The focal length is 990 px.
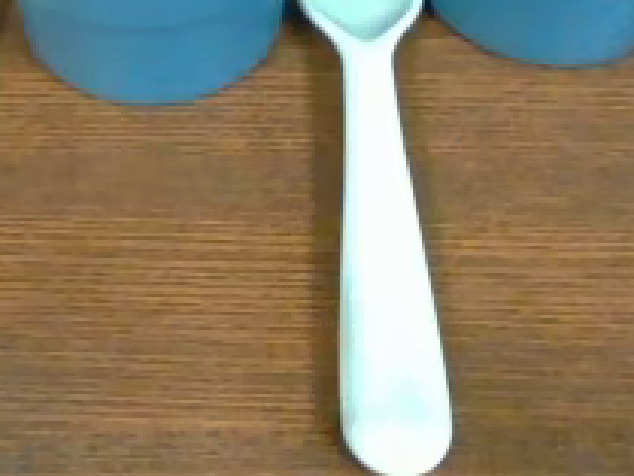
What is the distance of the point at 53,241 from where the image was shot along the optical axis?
22.4 cm

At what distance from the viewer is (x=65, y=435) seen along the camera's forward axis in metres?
0.201

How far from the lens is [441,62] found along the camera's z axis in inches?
10.25

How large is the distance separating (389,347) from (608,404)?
4.7 cm

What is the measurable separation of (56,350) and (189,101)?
0.242 feet

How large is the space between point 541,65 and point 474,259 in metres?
0.062

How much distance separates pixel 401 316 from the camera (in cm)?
21.3

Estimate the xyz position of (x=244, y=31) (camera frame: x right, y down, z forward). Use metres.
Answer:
(-0.018, -0.050, 0.239)

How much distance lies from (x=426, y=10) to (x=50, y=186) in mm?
111

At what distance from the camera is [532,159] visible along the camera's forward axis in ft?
0.810

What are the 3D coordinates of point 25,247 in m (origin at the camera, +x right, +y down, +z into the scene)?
(-0.068, 0.002, 0.222)

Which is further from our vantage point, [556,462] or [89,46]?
[89,46]

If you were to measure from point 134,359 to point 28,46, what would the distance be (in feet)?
0.311

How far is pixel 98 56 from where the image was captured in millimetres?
233

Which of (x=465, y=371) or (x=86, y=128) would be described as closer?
(x=465, y=371)

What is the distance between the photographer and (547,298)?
0.228 meters

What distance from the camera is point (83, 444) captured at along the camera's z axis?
0.200 meters

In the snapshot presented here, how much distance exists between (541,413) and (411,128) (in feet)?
0.249

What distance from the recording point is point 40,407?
0.667ft

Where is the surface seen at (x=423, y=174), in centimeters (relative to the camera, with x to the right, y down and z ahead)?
(2.4, -1.5, 24.2)

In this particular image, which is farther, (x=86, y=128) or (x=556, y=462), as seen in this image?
(x=86, y=128)
